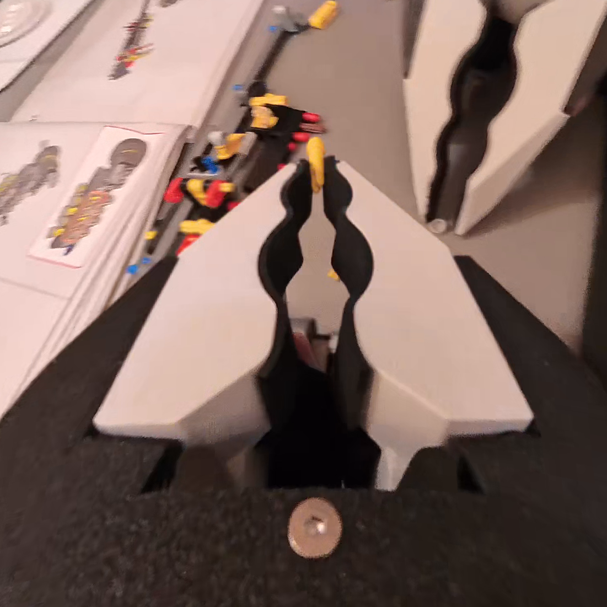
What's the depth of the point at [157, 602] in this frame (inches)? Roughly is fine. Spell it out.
Two inches
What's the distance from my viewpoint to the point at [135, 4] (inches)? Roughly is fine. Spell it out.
Fifteen inches
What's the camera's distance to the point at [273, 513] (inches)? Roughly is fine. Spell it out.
Two inches
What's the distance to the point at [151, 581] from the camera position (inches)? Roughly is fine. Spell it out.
Two inches
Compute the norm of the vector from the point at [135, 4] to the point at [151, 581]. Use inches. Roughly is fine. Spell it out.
Nineteen inches
